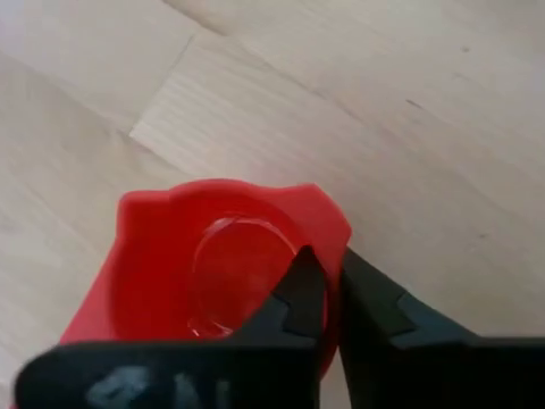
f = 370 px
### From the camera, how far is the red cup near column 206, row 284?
107 millimetres

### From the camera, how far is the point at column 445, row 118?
122 millimetres

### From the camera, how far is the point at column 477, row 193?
118 millimetres

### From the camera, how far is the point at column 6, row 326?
136 millimetres

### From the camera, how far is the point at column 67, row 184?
138 millimetres

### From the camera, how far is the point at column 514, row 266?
114 millimetres

